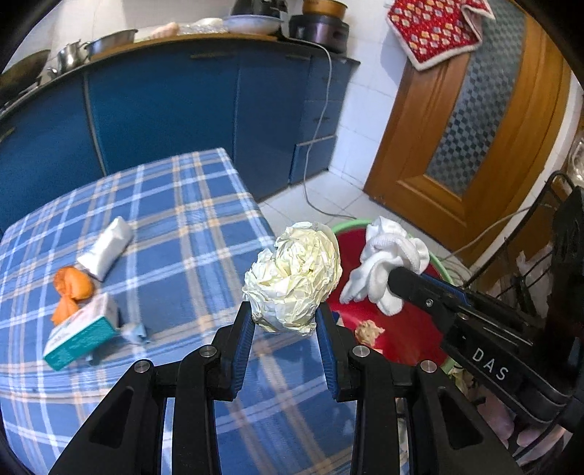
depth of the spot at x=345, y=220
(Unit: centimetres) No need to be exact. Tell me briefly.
Roughly 115 cm from the viewpoint.
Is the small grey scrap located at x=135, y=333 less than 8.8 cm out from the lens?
No.
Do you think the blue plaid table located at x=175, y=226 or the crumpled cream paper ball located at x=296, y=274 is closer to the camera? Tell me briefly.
That's the crumpled cream paper ball.
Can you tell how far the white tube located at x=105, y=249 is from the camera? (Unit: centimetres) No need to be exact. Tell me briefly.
I'd estimate 18 cm.
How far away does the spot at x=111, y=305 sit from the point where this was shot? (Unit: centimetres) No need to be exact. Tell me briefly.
It's 15 cm away.
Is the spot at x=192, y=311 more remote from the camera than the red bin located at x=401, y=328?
No.
